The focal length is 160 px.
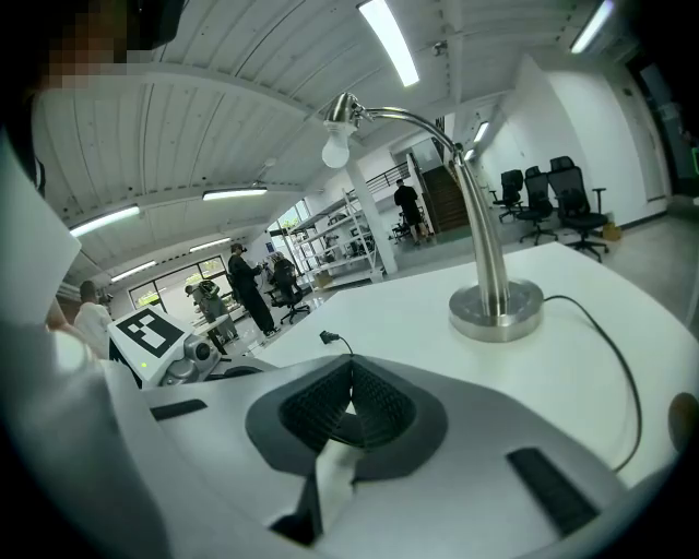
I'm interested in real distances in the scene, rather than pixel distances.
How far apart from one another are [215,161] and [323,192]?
3.217 metres

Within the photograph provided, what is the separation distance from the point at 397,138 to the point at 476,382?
12.514ft

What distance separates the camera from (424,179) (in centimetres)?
449.9

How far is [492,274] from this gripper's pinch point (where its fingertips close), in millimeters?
244

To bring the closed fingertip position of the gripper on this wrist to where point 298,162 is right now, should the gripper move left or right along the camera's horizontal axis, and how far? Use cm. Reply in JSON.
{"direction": "left", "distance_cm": 108.4}

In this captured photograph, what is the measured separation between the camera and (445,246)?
3078mm

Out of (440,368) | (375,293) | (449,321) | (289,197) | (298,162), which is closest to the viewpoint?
(440,368)

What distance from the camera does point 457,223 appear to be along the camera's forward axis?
4262 millimetres

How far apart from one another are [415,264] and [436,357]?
3.521 metres

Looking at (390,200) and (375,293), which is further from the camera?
(390,200)

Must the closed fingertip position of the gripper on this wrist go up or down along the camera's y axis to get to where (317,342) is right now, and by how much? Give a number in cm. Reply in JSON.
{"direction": "down", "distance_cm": 10.3}

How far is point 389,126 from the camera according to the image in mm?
2527

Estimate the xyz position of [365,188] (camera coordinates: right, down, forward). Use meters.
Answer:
(0.291, -1.907, 3.266)

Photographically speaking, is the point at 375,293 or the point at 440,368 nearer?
the point at 440,368

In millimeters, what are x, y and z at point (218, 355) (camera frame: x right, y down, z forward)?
(-156, 92, 153)

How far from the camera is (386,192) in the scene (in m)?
4.741

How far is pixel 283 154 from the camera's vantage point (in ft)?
8.123

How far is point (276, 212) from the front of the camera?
463.3 centimetres

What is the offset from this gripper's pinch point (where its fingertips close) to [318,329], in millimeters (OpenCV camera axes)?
(-87, 92, 342)

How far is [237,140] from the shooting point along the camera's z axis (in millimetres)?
1652

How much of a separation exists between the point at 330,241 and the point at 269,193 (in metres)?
1.976

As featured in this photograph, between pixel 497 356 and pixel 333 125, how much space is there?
0.408 meters

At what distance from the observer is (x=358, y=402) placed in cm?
9.1

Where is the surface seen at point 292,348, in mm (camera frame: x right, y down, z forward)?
(-151, 181, 388)

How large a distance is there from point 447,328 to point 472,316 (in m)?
0.050

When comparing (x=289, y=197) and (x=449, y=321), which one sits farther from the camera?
(x=289, y=197)

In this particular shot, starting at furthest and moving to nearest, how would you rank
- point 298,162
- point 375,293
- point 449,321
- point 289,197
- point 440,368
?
1. point 289,197
2. point 298,162
3. point 375,293
4. point 449,321
5. point 440,368
